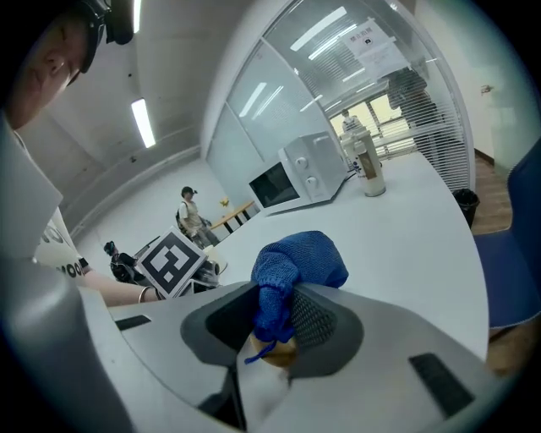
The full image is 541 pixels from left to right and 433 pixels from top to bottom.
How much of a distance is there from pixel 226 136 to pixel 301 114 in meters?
1.495

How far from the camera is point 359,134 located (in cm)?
24.7

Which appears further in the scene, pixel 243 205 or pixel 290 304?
pixel 243 205

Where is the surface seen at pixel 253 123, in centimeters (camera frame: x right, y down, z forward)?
(-28.1, -126.3, 145.8)

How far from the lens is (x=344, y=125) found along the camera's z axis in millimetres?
862

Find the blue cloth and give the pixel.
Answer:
[300,258]

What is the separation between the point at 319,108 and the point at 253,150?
3.694 ft

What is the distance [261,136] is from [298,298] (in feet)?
6.024

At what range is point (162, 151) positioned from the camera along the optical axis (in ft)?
7.381

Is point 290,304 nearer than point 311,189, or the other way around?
point 290,304

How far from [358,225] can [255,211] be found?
8.634ft

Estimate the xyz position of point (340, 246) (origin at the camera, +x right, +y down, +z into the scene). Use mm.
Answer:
(134, 57, 241)

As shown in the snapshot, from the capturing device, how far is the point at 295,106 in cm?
101.5

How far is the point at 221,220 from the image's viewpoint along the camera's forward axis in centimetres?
211.5

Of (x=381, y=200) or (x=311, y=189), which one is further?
(x=311, y=189)

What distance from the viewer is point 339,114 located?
839 millimetres

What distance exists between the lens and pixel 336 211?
364 mm

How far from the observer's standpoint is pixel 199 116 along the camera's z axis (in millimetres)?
2046
